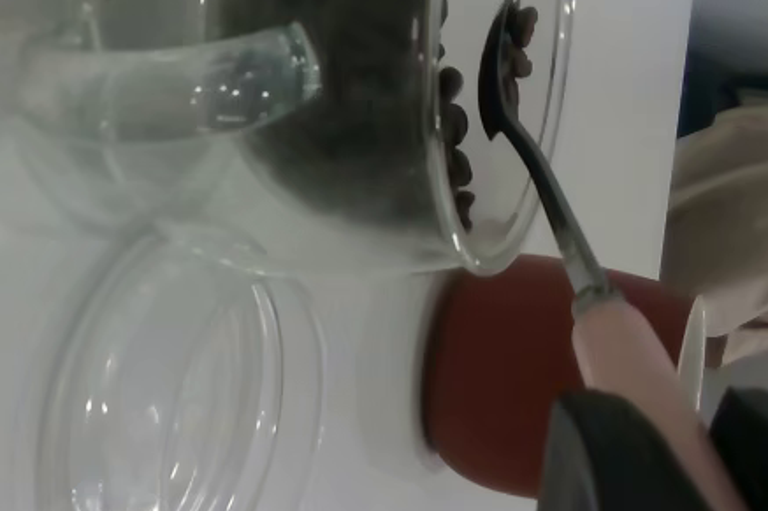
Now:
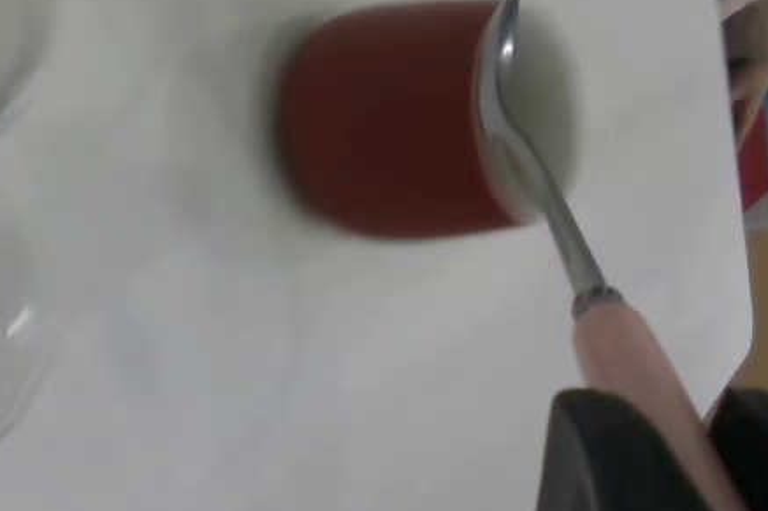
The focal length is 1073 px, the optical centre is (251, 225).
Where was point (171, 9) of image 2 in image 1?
hidden
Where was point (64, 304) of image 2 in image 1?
[275, 454]
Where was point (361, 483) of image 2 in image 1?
out of view
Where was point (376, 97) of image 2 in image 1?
[561, 345]
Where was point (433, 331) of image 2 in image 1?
out of view
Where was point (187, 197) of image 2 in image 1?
[365, 383]
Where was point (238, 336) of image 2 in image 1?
out of view
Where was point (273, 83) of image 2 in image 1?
[434, 300]
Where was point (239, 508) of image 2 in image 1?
out of view
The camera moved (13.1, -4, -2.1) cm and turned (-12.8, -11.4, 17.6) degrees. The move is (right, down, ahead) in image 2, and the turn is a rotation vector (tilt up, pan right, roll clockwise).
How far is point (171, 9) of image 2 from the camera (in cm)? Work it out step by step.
Match in image 1: hidden, so can't triangulate
Depth by eye ~ 35.9 cm
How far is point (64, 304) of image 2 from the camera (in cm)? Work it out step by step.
Match in image 1: (275, 454)
Lens distortion: small
Corrected for the turn = (275, 454) rotated by (12.8, 11.4, -17.6) degrees = (520, 166)
Parallax in x = 520 - 64 = 456 px
Pixels from centre = 520 - 251 = 269 px
Depth = (focal length * move right - pixels from centre * move ahead) / parallax = (1073 * 13.1 - 269 * (-2.1)) / 456 = (14056.3 - (-564.9)) / 456 = 14621.2 / 456 = 32.1 cm
